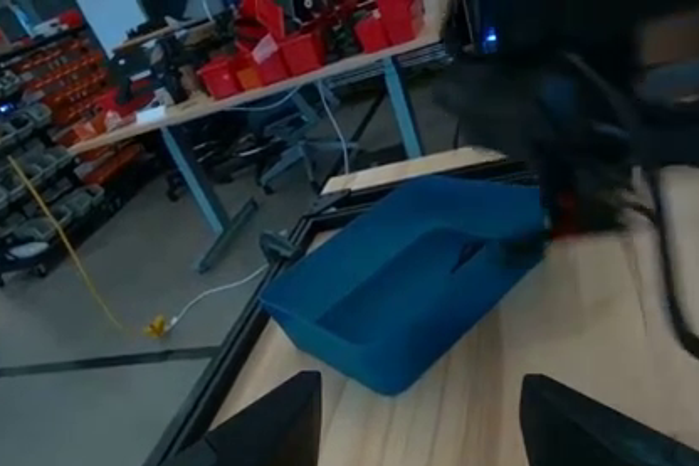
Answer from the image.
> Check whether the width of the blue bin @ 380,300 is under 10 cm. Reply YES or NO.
NO
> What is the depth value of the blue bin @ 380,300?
Around 60.0 cm
